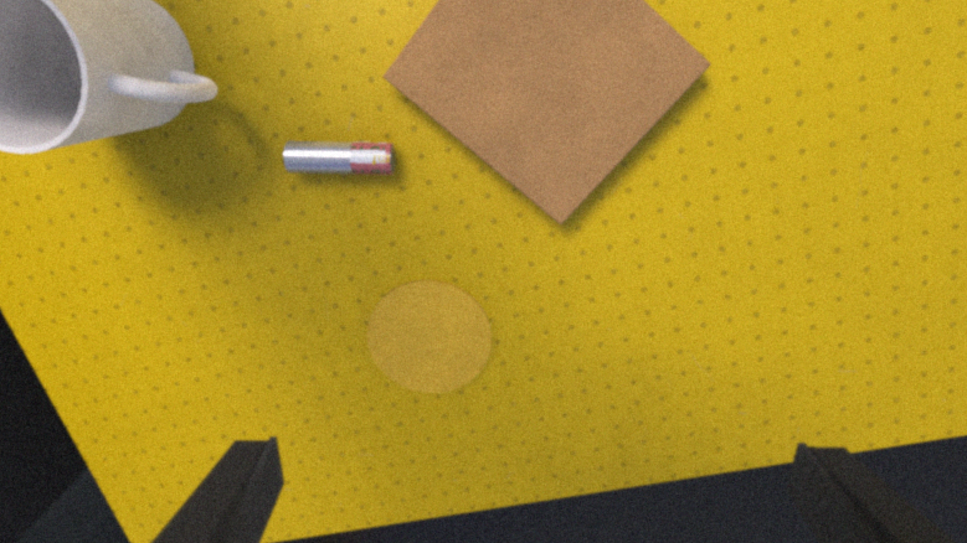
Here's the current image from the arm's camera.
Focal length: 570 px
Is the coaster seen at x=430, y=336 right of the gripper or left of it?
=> Left
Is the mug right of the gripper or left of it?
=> Left
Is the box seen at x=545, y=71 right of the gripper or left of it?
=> Right
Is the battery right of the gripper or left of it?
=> Left
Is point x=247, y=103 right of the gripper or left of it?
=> Left
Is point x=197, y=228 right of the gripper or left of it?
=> Left
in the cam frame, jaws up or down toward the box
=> Up
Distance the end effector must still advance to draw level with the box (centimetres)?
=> About 27.8 centimetres
